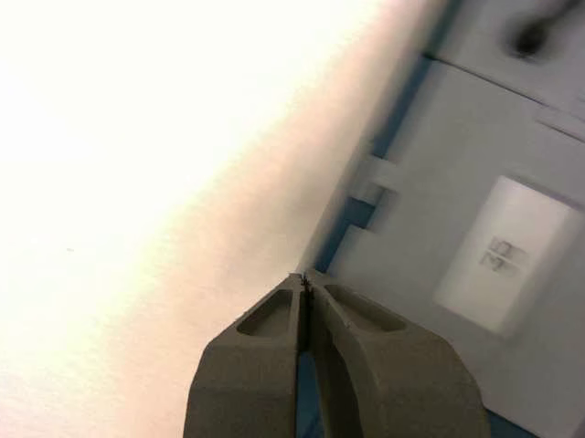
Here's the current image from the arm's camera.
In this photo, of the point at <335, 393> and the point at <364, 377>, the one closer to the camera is the point at <364, 377>.
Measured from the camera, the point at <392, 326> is 0.09 m away.
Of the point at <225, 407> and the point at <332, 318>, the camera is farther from the point at <332, 318>.
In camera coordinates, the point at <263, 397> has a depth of 0.07 m.
